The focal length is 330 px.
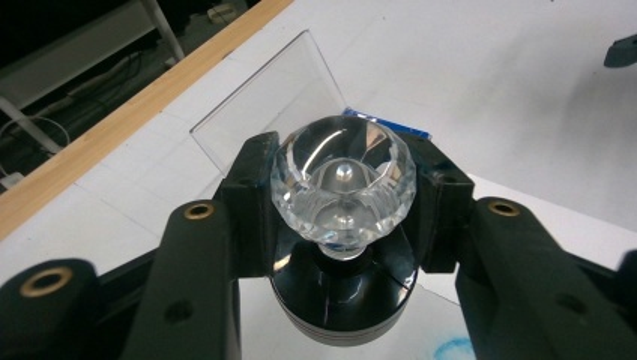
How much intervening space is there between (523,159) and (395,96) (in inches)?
5.36

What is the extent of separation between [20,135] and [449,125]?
5.811 feet

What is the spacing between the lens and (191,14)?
2075 mm

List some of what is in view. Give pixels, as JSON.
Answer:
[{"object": "stamp", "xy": [343, 186]}]

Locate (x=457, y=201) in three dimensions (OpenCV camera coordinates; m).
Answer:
(0.033, 0.005, 0.079)

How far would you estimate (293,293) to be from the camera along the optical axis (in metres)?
0.097

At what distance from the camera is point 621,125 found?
0.279 meters

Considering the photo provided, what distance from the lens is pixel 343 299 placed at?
0.096 m

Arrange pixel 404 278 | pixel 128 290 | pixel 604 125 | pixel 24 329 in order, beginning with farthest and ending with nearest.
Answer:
pixel 604 125 → pixel 404 278 → pixel 128 290 → pixel 24 329

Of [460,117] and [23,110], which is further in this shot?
[23,110]

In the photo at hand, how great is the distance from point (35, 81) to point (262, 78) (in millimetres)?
1580

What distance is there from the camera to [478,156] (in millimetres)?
281

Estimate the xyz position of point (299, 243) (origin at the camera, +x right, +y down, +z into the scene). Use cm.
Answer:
(-0.6, 2.0, 10.3)

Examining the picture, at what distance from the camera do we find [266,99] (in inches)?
10.28

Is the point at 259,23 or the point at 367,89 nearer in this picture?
the point at 367,89

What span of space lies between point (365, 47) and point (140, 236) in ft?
1.090

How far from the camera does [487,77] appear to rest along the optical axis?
344 mm

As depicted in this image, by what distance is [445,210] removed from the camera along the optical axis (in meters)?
0.080
